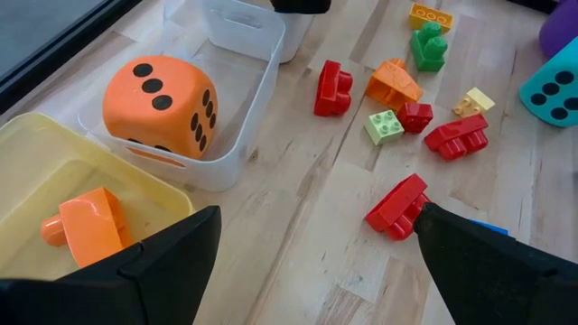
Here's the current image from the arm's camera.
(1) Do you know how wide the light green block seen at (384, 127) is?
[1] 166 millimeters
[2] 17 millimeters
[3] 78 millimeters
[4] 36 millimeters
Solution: 4
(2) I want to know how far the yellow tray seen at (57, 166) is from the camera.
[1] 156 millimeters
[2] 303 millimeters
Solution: 2
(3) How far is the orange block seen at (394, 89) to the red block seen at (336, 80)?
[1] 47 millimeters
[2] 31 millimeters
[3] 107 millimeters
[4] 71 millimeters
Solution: 4
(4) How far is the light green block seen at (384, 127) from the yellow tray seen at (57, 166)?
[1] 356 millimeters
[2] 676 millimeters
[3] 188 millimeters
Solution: 1
